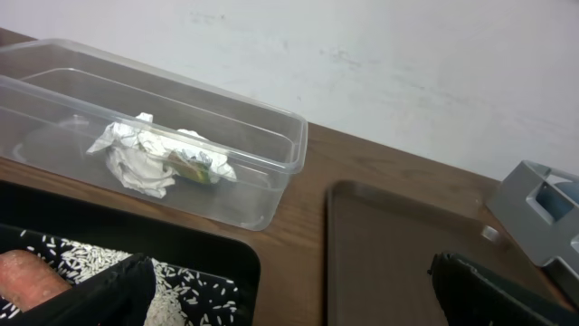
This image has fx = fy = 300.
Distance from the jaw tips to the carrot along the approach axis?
Looks like 2.5 inches.
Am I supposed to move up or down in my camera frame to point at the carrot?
Down, in the camera frame.
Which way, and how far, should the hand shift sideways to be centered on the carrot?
It's 6.6 inches to the left.
